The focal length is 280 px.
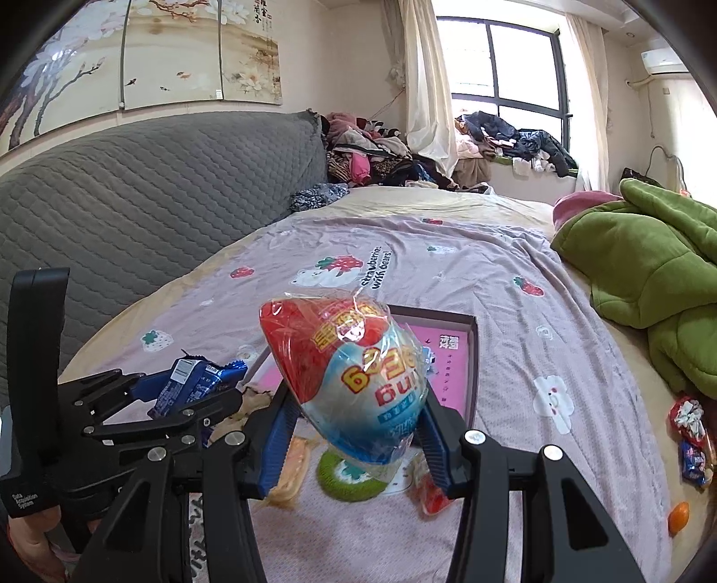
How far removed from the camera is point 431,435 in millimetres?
84

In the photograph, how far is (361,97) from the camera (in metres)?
2.064

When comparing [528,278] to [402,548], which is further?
[528,278]

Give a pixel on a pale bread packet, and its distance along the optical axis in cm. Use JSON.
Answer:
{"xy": [291, 467], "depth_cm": 24.2}

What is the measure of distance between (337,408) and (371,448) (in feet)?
0.062

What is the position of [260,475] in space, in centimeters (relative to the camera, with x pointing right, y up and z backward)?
(-2.7, -4.6, -6.5)

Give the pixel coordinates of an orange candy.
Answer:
(678,515)

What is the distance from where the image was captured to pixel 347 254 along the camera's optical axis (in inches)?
28.08

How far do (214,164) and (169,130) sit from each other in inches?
9.82

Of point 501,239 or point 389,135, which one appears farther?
point 389,135

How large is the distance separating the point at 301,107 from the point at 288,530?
7.528ft

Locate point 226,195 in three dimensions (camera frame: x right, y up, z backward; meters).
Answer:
(-0.513, 0.470, -0.936)

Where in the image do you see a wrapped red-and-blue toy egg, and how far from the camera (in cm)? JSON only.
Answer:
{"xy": [353, 372], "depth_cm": 8.3}

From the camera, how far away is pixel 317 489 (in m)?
0.238

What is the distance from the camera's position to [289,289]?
1.943 feet

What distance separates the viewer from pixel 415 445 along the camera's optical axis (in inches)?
11.06

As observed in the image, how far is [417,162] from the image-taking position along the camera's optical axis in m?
1.822

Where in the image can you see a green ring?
[331, 477]

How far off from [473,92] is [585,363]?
338.8 cm

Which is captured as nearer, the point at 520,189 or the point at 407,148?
the point at 407,148

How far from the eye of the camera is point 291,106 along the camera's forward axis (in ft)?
4.971
